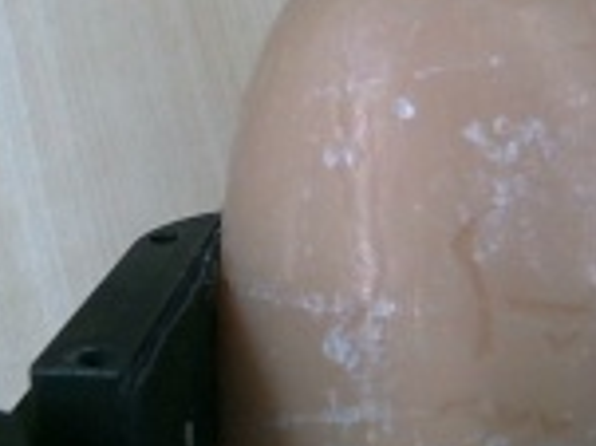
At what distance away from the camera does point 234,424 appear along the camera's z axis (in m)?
0.083

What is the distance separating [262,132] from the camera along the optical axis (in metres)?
0.079

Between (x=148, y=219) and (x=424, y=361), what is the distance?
5.46 inches

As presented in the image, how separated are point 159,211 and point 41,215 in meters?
0.027

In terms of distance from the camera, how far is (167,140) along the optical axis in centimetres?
20.2

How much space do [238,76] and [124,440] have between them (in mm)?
144

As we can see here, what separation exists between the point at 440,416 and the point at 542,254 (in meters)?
0.016

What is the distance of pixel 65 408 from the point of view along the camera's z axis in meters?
0.068

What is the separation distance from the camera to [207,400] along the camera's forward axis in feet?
0.274

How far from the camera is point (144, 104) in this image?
8.00 inches

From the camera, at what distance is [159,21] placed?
0.671 feet

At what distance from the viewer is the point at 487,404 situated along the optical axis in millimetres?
69

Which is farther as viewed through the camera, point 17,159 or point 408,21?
point 17,159

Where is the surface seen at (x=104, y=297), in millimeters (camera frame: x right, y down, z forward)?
(-17, 7, 80)

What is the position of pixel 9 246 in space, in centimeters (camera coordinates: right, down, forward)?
(-6.4, 0.5, 20.3)

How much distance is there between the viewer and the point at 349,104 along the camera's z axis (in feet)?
0.240

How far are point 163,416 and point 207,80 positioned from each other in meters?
0.139

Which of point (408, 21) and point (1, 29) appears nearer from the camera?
point (408, 21)

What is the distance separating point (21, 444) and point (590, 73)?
0.054 m

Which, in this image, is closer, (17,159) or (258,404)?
(258,404)

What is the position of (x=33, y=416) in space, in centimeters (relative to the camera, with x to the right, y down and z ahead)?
(-2.0, 1.5, 6.9)
